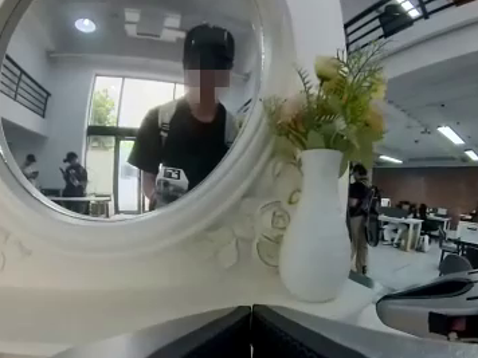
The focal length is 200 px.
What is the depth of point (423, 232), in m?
4.073
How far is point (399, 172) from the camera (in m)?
4.291
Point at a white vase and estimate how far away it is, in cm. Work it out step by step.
Location: (314, 247)
Edge pixels: (289, 225), (345, 225)
Span in the image = 345 - 289 = 56 px
Actual span: about 7.3 cm
Depth = focal length * actual span / span in the image = 200 * 7.3 / 56 = 26.1 cm
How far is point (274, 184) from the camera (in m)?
0.313
